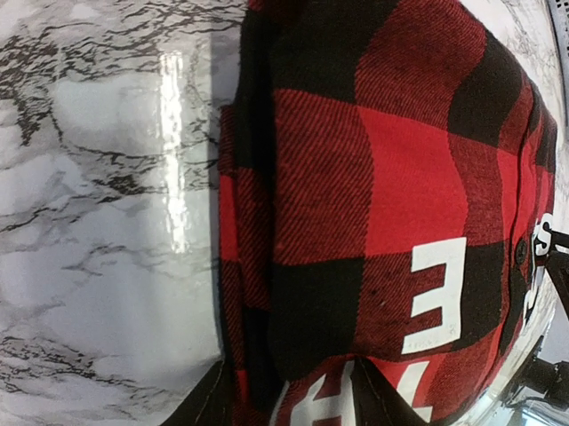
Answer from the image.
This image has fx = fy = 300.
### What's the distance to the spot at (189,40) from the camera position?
7.2 cm

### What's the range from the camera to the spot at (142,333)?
7.9 cm

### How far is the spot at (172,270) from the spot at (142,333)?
2.3 cm

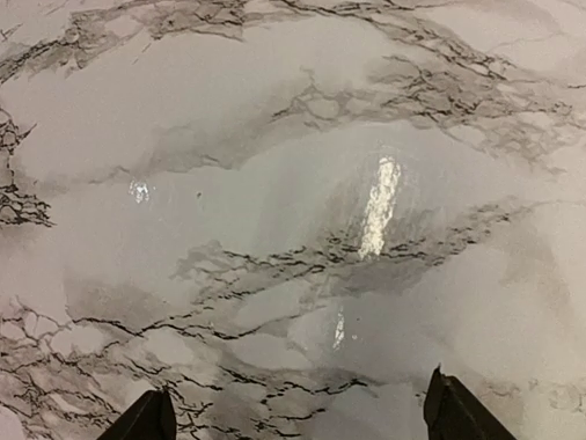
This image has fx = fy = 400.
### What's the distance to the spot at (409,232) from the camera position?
13.2 cm

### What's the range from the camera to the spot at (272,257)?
14.0 cm

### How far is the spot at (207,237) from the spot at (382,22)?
11.0 cm

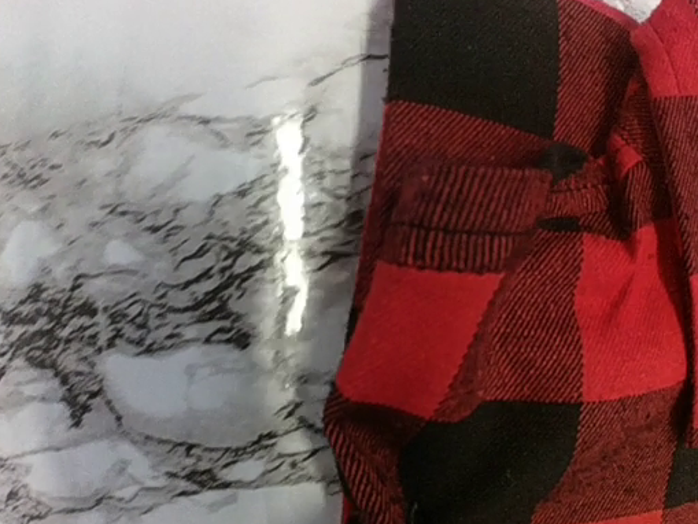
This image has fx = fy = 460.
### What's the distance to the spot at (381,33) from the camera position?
10.2 cm

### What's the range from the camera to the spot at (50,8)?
8.3 cm

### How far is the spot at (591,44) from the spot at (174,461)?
13.4 cm

